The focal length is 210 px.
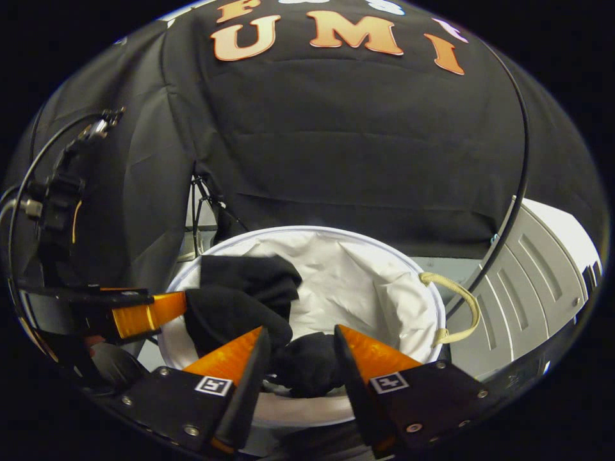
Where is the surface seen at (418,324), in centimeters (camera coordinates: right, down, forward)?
(15.0, 13.9, 21.8)

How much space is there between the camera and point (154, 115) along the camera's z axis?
51.2cm

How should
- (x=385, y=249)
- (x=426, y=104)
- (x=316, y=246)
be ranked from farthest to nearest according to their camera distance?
(x=426, y=104) > (x=316, y=246) > (x=385, y=249)

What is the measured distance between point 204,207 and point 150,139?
475 mm

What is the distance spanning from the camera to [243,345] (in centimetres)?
10.9

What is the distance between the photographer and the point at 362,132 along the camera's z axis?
0.649m

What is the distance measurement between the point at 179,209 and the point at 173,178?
0.163 metres

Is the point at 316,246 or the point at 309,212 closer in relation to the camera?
the point at 316,246

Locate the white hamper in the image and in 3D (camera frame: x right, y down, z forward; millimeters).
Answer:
(429, 307), at (166, 115, 223)

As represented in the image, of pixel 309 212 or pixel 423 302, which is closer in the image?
pixel 423 302

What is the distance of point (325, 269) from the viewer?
418 millimetres

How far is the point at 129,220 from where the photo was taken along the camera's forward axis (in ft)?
2.097

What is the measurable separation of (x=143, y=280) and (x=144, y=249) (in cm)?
21.5

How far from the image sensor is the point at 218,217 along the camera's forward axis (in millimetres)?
902

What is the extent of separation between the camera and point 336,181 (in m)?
0.766

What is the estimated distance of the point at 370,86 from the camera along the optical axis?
21.46 inches

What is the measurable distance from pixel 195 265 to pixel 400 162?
2.437ft

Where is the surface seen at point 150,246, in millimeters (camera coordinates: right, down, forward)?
(-711, 77, 737)
